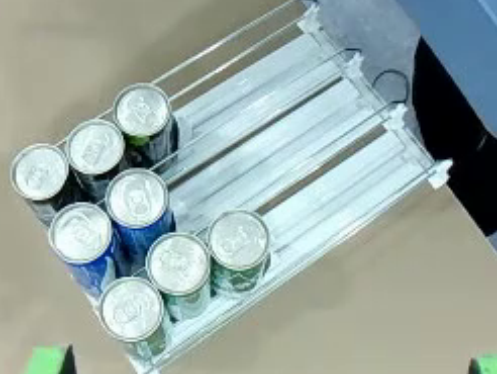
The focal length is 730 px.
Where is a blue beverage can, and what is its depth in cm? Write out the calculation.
Position in the image: (81, 233)
Edges: (66, 264), (112, 230)
Span in the image = √((112 − 66)² + (264 − 230)²) = 57 px
Actual span ≈ 4.6 cm
Distance = focal length × actual span / span in the image = 730 × 4.6 / 57 = 58.9 cm
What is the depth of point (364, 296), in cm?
71.2
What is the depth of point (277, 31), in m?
0.816
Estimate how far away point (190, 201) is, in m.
0.735
